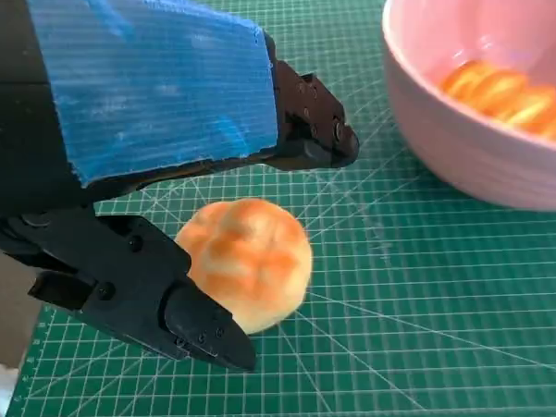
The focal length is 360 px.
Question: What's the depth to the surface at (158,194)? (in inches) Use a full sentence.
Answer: From the viewpoint of this photo, the surface at (158,194) is 10.1 inches away.

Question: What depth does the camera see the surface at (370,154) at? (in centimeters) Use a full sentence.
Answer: The camera is separated from the surface at (370,154) by 26.5 centimeters.

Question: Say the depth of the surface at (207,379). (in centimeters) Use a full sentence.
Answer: The depth of the surface at (207,379) is 18.7 centimeters.

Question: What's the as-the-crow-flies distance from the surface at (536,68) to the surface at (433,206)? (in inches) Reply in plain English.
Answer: Straight-line distance, the surface at (536,68) to the surface at (433,206): 5.2 inches.

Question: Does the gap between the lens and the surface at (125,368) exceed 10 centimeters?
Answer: yep

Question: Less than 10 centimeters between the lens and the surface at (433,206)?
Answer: nope

